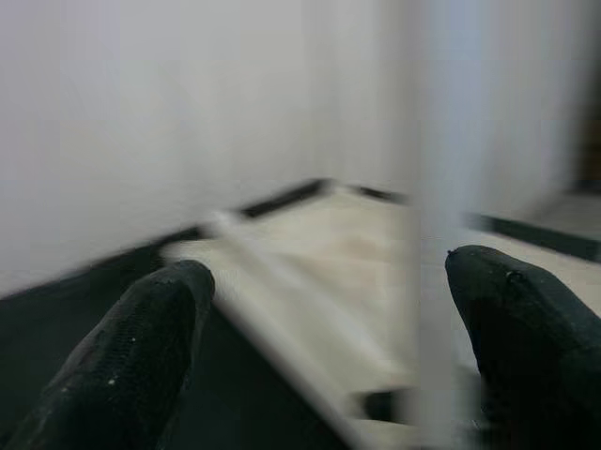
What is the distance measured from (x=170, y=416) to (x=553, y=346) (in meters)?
0.068

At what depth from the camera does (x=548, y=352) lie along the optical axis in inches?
2.49

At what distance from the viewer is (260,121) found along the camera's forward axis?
836 mm

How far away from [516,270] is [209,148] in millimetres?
779

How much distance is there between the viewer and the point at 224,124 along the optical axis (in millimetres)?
799

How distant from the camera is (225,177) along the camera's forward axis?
0.830 meters

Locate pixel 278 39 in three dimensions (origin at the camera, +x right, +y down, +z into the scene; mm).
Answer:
(-56, -390, 806)

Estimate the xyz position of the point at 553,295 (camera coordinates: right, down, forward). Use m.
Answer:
(0.044, 0.013, 0.068)

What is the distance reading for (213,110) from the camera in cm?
78.1

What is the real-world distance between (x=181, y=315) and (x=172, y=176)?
2.452 feet

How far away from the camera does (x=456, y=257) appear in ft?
0.315

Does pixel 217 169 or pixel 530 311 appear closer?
pixel 530 311

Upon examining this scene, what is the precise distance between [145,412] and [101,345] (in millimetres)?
13

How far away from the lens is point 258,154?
2.801ft

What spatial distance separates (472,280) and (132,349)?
7.0 centimetres

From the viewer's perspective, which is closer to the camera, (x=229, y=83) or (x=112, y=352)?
(x=112, y=352)

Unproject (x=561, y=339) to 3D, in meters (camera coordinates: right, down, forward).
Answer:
(0.041, 0.019, 0.062)

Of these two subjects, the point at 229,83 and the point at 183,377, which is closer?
the point at 183,377

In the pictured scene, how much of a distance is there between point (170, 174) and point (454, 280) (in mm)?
754

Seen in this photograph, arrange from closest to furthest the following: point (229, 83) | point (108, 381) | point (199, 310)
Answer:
point (108, 381)
point (199, 310)
point (229, 83)

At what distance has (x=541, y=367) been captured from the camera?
65mm

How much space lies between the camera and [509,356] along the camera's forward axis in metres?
0.072

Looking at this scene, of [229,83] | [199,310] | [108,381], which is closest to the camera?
[108,381]
